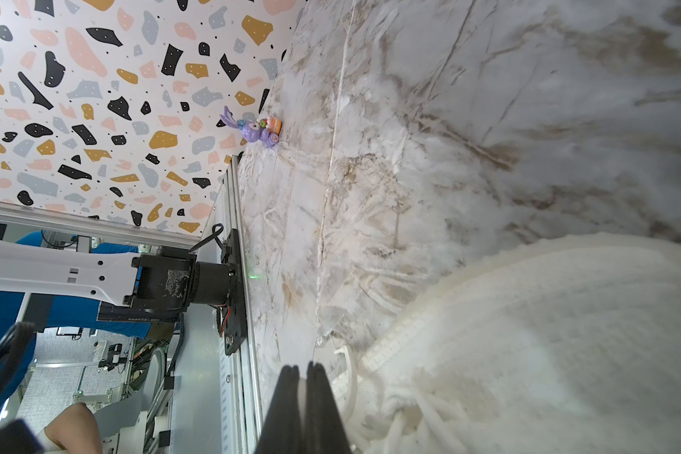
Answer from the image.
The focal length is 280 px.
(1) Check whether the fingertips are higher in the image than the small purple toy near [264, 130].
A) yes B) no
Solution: B)
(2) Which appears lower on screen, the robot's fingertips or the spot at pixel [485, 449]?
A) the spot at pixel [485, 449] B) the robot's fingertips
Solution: A)
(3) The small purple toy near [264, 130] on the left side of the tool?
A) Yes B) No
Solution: A)
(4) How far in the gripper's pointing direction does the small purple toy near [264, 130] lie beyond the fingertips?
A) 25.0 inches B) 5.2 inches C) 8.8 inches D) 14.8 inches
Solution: D)
